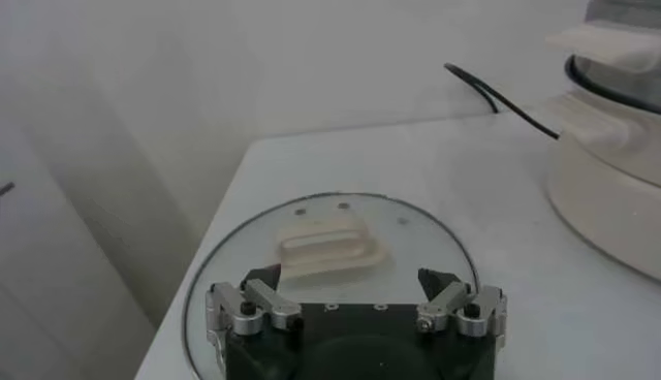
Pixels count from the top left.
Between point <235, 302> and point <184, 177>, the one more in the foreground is point <235, 302>.
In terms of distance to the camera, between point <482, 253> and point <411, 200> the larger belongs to point <411, 200>.
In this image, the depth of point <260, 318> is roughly 0.15 m.
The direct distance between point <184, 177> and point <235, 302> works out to 0.60 m.
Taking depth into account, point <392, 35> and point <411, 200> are 0.29 m apart.
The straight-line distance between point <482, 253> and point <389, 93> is 0.35 m.
